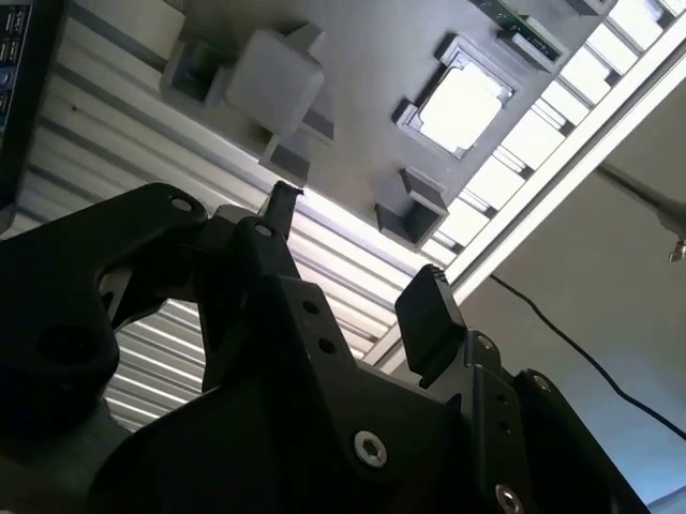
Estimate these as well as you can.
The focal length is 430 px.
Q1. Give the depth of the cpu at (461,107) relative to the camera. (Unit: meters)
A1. approx. 0.272 m

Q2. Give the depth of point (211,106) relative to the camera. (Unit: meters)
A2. approx. 0.250 m

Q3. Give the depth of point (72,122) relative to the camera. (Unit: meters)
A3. approx. 0.292 m

